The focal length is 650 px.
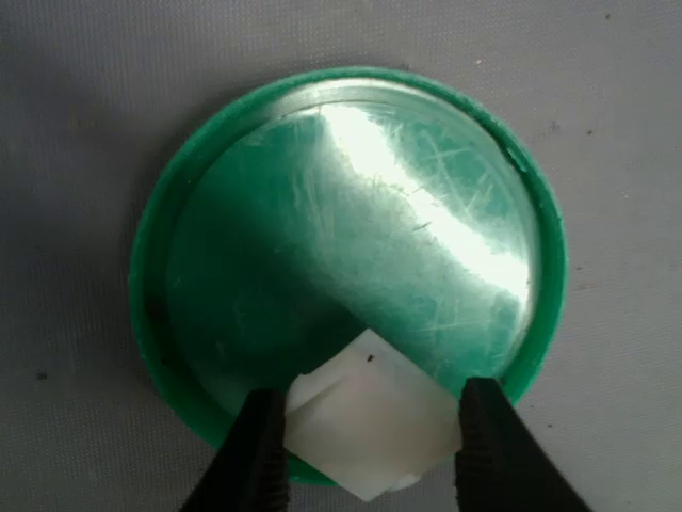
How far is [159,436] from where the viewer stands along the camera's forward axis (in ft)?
0.462

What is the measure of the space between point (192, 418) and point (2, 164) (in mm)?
61

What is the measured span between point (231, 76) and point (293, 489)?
0.287ft

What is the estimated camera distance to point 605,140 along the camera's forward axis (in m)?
0.136

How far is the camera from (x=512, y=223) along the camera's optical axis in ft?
0.444

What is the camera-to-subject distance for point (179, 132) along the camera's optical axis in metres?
0.123

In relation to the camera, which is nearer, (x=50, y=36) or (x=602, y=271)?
(x=50, y=36)

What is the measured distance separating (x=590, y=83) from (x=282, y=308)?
0.078 metres

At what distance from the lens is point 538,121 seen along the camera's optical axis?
0.133m

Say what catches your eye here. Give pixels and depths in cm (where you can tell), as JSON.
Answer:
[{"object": "white terminal", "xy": [373, 421]}, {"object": "green lid", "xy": [352, 214], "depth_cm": 13.0}]

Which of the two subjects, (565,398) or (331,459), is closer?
(331,459)

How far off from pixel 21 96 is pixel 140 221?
0.030m

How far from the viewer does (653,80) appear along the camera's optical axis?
0.134 metres

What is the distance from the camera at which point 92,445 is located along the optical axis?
139mm

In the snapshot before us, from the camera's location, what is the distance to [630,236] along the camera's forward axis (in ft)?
0.471

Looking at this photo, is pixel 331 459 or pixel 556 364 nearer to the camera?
pixel 331 459

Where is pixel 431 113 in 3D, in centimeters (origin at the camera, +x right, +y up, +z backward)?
(1.7, 2.8, -12.7)

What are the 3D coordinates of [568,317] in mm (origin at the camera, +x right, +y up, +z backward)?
(51, -14, -147)
